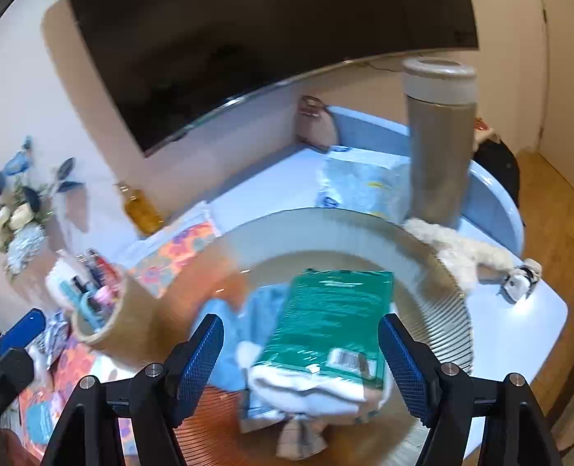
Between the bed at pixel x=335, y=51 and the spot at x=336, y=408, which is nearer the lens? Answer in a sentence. I'd need a view that shows the bed, and this one doesn't.
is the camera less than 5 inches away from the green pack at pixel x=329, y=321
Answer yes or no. No.
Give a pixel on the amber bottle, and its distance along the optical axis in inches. x=142, y=208, 17 inches
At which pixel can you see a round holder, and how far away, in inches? x=103, y=309, 7 inches
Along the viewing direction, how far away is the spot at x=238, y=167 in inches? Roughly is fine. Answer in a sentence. The estimated depth of the spot at x=238, y=167 from the camera is 21 inches.
